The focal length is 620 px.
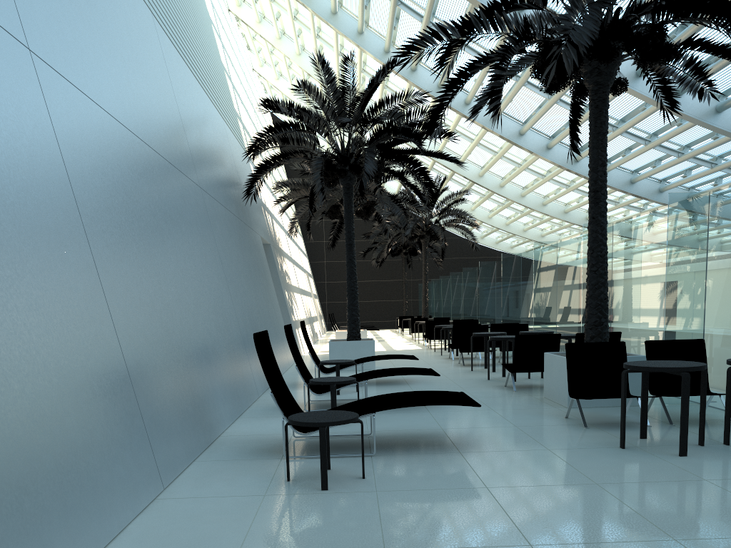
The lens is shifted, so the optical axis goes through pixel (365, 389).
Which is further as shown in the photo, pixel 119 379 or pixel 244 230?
pixel 244 230

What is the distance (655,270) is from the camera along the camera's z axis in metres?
9.07

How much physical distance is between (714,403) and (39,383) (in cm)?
747

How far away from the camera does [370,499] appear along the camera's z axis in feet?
14.5

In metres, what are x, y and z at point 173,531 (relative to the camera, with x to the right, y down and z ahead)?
(-1.20, 0.88, 3.88)

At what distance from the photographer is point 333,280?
3815 cm

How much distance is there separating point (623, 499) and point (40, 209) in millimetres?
4252

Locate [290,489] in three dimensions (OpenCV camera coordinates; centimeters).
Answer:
(-57, 76, 471)

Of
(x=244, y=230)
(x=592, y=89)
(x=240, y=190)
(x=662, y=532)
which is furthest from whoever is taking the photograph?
(x=240, y=190)

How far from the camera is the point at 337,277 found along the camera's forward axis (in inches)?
1501

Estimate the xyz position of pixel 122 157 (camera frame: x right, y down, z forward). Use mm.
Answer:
(-2290, -2190, 5862)

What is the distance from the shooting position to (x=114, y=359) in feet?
14.7

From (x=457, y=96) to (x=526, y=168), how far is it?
4607 millimetres

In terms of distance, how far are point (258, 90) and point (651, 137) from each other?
20.9m

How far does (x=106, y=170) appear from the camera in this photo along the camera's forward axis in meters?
5.33

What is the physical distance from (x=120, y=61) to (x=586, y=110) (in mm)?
13383

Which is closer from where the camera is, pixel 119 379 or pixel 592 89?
pixel 119 379

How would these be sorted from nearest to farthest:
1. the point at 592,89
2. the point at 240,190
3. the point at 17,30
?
the point at 17,30 → the point at 592,89 → the point at 240,190

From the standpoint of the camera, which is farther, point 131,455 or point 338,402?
point 338,402

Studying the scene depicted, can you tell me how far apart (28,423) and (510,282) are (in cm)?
1444

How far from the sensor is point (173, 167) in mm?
7899

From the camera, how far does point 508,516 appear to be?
4.00 meters

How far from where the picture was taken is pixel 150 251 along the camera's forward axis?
5.99 meters
